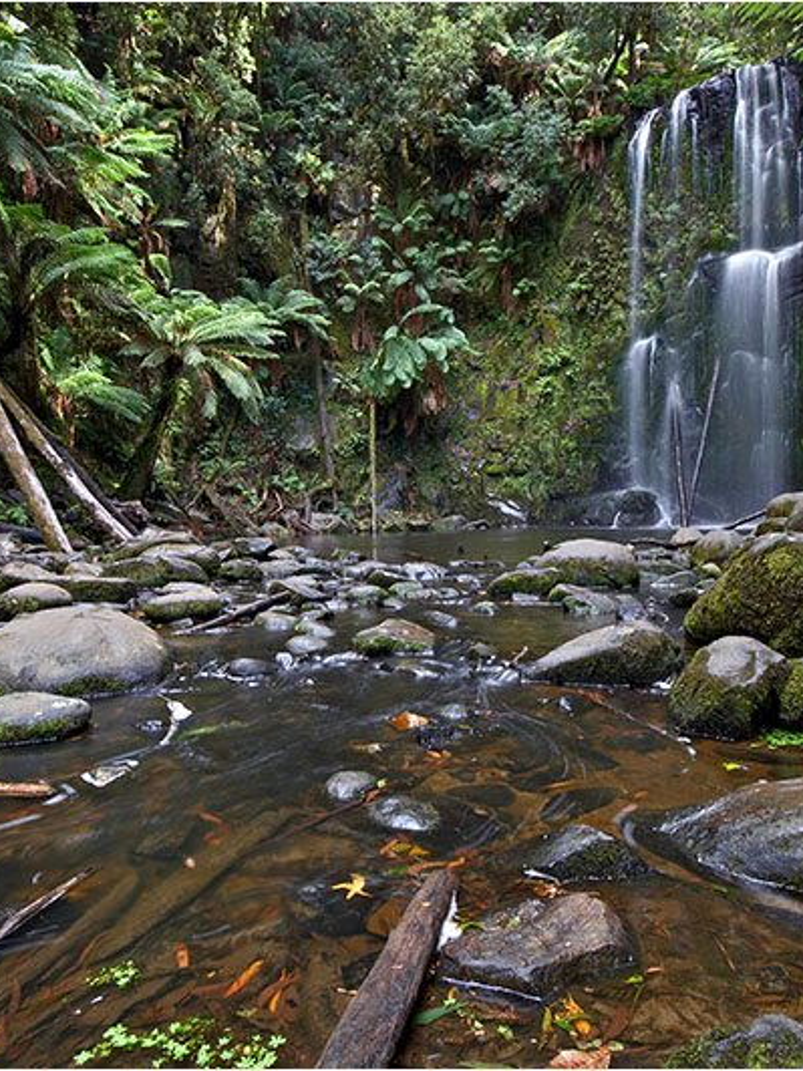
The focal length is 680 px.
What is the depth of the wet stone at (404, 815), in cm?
220.4
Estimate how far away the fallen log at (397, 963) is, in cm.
132.1
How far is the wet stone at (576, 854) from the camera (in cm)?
185.4
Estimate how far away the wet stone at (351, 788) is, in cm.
245.1
